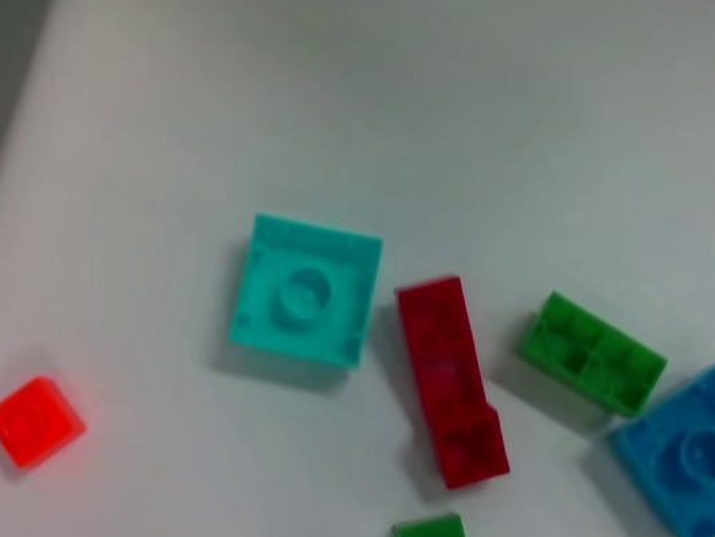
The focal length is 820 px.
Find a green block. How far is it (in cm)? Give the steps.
Pixel: (582, 351)
Opposite edges: (535, 323), (650, 392)
Size in the image = sqrt((650 - 535)**2 + (392 - 323)**2) = 134 px
Physical size ~ 3.1 cm
Distance from the camera = focal length * physical size / size in the image = 820 * 3.1 / 134 = 19.0 cm
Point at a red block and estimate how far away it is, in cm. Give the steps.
Pixel: (463, 423)
Opposite edges: (424, 284), (479, 481)
Size in the image = sqrt((479 - 424)**2 + (481 - 284)**2) = 205 px
Physical size ~ 4.8 cm
Distance from the camera = focal length * physical size / size in the image = 820 * 4.8 / 205 = 19.2 cm
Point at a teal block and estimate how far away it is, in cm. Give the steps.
Pixel: (308, 285)
Opposite edges: (293, 356), (320, 228)
Size in the image = sqrt((320 - 293)**2 + (356 - 228)**2) = 131 px
Physical size ~ 3.1 cm
Distance from the camera = focal length * physical size / size in the image = 820 * 3.1 / 131 = 19.4 cm
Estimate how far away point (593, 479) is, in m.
0.201
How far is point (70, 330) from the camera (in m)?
0.201
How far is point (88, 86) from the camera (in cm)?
20.8
